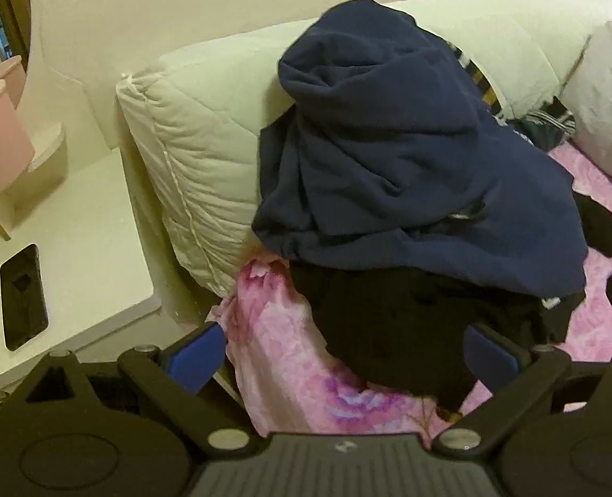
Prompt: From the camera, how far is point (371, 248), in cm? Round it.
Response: 39

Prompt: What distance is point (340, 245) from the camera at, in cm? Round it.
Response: 41

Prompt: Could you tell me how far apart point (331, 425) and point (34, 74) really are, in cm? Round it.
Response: 55

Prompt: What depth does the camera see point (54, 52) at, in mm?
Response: 378

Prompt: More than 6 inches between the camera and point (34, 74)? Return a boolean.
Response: true

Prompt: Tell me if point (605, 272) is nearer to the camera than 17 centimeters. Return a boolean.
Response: false

